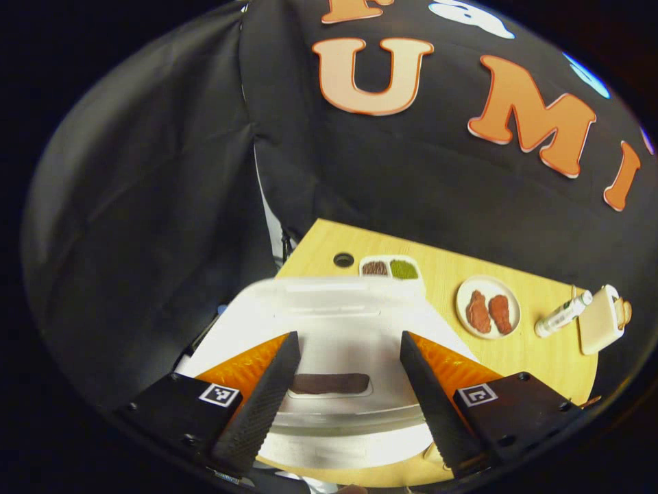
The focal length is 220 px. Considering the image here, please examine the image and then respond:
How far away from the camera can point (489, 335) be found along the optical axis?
0.355 meters

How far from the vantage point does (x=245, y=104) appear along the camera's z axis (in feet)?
1.845

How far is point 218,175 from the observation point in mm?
631

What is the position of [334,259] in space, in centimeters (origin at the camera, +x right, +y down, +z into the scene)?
(1.5, 3.7, 58.9)

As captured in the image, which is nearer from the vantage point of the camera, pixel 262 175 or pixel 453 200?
pixel 453 200

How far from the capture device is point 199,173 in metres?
0.552

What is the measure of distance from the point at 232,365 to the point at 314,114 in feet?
2.216

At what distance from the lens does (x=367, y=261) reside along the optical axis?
57.3cm

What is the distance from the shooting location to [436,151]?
0.453 meters

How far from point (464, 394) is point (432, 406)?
2.2 centimetres

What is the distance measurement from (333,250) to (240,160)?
49.8cm

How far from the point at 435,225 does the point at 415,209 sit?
0.289 feet

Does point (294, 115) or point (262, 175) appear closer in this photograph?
point (294, 115)

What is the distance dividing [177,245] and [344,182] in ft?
1.912

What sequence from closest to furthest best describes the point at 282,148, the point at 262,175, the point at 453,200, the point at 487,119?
the point at 487,119 < the point at 453,200 < the point at 282,148 < the point at 262,175

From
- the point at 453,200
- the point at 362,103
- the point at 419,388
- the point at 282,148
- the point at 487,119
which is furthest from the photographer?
the point at 282,148

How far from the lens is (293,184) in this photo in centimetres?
79.8

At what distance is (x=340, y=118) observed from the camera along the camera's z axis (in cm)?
51.0

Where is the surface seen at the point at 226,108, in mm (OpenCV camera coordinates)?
(-339, -495, 508)

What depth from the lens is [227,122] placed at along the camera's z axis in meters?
0.547

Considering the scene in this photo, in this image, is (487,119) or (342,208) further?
(342,208)

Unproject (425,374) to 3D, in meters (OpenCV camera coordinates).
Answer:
(0.049, 0.075, 0.088)

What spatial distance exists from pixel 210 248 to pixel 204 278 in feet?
0.440
